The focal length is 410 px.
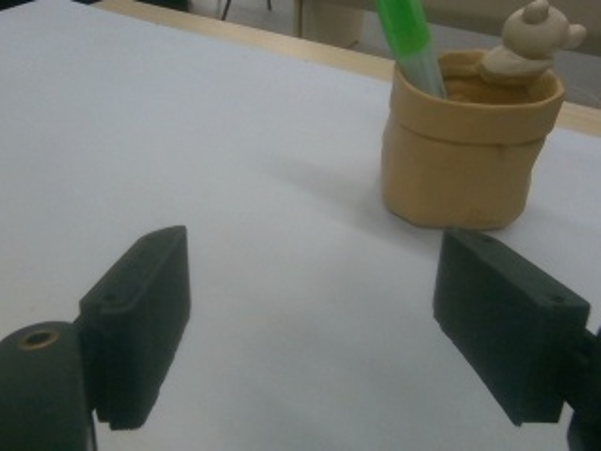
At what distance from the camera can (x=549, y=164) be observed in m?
0.286

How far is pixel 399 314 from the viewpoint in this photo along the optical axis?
0.196 m

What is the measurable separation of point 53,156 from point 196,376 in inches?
7.86

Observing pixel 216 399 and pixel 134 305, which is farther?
pixel 216 399

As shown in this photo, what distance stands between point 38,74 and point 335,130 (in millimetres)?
280

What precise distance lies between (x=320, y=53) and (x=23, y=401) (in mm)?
468

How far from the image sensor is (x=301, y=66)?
1.270 ft

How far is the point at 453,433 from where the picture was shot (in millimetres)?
158

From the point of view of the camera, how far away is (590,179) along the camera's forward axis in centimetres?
27.7

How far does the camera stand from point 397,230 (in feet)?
0.775

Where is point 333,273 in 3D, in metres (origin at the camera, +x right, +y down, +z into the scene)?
(0.017, 0.025, 0.213)

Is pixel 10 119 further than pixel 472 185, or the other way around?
pixel 10 119

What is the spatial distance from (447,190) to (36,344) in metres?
0.194

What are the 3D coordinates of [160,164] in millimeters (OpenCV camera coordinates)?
(-95, -42, 273)

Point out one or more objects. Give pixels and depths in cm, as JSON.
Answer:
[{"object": "bear-topped pen", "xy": [532, 44], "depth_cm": 19.6}, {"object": "tan cup", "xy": [468, 149], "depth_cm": 19.3}, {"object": "green pen", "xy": [408, 44], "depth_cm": 19.7}]

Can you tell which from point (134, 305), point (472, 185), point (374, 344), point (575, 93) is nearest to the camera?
point (134, 305)

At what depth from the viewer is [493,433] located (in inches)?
6.25

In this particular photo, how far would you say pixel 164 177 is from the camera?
26.3 cm
